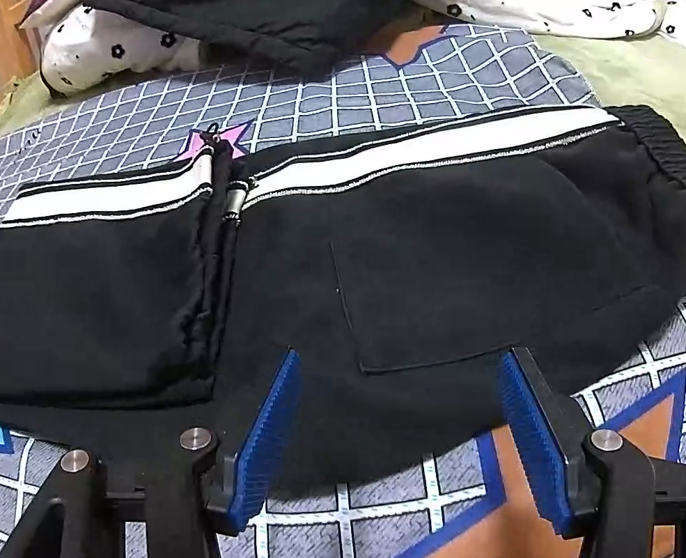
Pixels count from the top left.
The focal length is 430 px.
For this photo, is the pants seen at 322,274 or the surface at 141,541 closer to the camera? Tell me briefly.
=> The surface at 141,541 is the nearer one.
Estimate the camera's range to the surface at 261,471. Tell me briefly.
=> Around 0.083 meters.
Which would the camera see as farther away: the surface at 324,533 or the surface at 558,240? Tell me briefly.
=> The surface at 558,240, by depth.
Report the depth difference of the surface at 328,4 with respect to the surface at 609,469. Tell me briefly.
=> About 0.406 meters further away.
